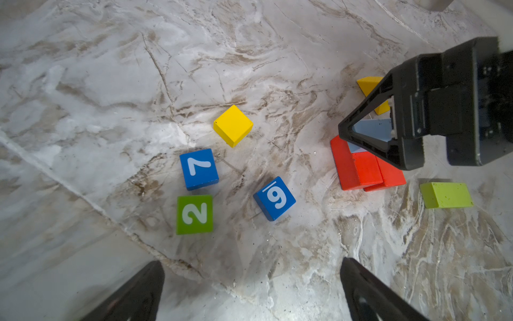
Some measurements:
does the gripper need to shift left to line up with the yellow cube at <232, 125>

yes

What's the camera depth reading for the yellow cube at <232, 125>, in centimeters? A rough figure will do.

19 centimetres

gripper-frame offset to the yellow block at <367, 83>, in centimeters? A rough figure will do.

right: 16 centimetres / up: 7 centimetres / forward: 21 centimetres

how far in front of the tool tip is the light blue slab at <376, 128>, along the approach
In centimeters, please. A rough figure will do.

12 centimetres

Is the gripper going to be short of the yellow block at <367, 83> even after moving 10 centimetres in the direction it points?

yes

